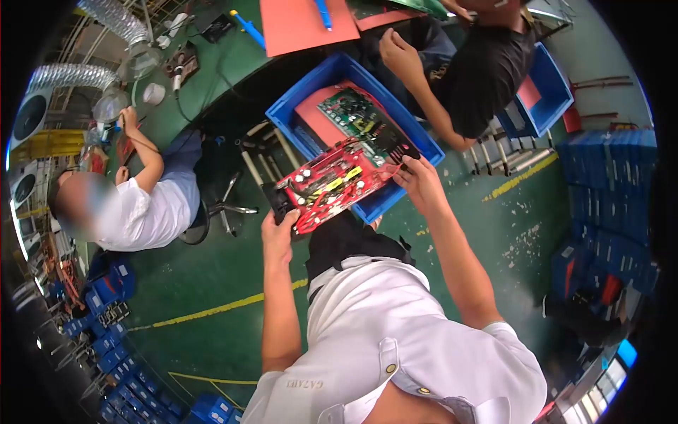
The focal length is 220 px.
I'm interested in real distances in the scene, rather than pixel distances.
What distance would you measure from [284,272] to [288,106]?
0.611 m

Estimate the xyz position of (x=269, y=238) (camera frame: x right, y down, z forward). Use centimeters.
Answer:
(-12.5, 4.3, 40.2)

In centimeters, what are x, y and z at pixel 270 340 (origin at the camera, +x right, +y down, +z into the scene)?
(-12.8, 24.9, 37.0)

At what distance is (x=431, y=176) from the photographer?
0.363m

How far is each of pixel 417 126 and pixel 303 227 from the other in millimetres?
521

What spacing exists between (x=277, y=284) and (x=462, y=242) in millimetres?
359

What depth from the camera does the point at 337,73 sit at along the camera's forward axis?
74.6 centimetres

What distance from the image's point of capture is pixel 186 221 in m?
0.826

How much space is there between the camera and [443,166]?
4.190ft

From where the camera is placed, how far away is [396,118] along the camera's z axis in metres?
0.715

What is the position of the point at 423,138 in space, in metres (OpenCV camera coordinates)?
(0.307, -0.268, 0.674)

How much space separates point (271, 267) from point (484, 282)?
0.419 metres

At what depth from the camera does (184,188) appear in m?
0.820

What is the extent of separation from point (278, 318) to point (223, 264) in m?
1.495

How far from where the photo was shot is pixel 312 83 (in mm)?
702

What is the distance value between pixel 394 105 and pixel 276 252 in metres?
0.605

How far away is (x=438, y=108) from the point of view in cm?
41.1

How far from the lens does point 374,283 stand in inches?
15.62
